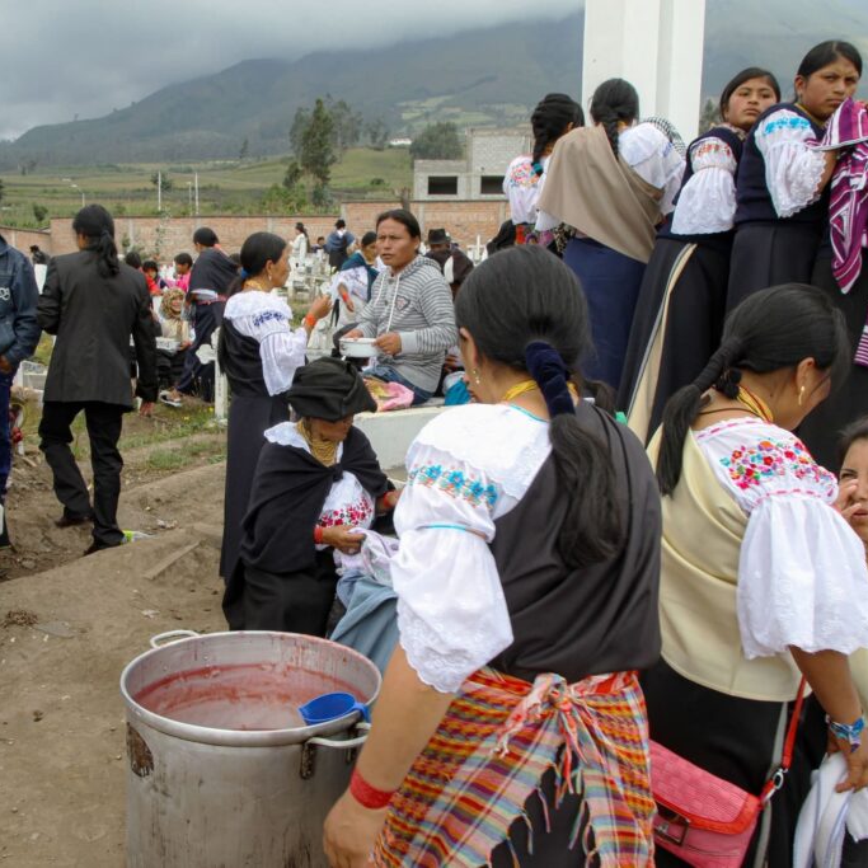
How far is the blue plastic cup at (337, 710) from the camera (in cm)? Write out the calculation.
Opposite edges: (298, 711), (368, 705)
Real size: about 17.4 cm
Size in the image = sqrt((368 - 298)^2 + (711 - 705)^2) = 70 px
Focal length: about 1010 px
Depth = focal length * real size / size in the image = 1010 * 17.4 / 70 = 251.1 cm
